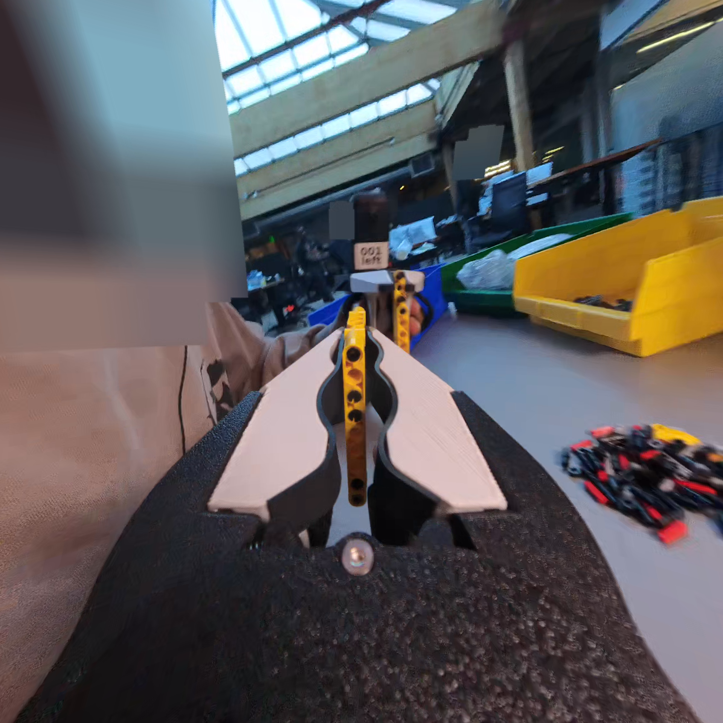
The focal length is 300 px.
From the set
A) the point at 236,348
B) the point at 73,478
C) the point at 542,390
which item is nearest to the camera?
the point at 73,478

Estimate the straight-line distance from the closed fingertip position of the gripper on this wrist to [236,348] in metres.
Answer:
0.33

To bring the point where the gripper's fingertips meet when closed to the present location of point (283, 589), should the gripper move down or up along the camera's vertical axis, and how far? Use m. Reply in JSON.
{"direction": "down", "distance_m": 0.050}

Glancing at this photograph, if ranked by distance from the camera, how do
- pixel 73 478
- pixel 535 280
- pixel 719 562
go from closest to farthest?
pixel 719 562, pixel 73 478, pixel 535 280

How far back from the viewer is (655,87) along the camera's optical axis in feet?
12.94

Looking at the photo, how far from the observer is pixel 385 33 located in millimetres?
4610

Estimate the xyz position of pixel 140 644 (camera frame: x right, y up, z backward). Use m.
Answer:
(-0.031, -0.039, -0.042)

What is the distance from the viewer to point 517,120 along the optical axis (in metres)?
4.47

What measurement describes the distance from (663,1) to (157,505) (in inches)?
251.68

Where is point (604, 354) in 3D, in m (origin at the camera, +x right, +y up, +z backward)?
(0.276, 0.008, -0.344)

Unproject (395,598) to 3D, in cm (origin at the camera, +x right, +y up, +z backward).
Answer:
(0.5, -3.6, -4.7)

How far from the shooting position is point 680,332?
307mm

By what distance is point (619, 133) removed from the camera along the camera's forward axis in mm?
4549

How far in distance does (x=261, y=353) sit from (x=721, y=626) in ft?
1.51

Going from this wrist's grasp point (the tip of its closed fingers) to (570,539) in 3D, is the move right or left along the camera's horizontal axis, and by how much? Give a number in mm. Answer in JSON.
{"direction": "right", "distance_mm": 40}

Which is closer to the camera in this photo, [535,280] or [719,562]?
[719,562]

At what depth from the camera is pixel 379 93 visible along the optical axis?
4.52 meters

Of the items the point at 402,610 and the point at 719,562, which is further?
the point at 719,562

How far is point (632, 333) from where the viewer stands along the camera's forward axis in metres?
0.30

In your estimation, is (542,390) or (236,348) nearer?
(542,390)

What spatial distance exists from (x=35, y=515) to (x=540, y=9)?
6642mm

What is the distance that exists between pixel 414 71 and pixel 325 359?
6.03 m

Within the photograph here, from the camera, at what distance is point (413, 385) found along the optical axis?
0.320ft

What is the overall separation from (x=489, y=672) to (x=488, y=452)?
4.3 cm

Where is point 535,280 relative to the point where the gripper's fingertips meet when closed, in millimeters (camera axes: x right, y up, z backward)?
(272, 112, -322)

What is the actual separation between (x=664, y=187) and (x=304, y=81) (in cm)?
550.2

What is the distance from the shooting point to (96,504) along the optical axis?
0.596ft
